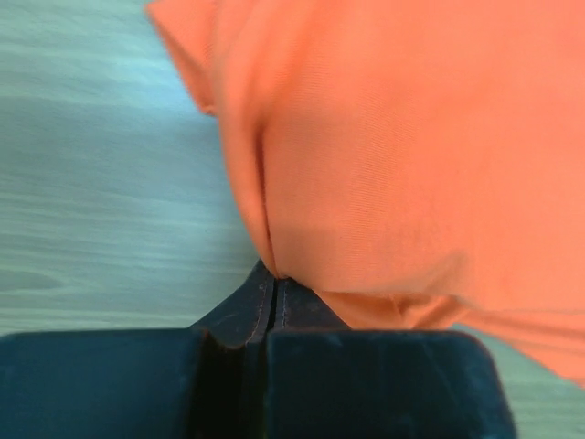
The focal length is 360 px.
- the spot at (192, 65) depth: 14.0 cm
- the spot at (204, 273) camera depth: 16.7 cm
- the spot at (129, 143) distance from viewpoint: 15.0 cm
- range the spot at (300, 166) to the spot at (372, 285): 5.9 cm
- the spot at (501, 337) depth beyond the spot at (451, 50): 3.4 cm
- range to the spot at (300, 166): 14.9 cm
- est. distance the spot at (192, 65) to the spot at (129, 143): 4.2 cm
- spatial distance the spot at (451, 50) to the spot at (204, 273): 14.4 cm
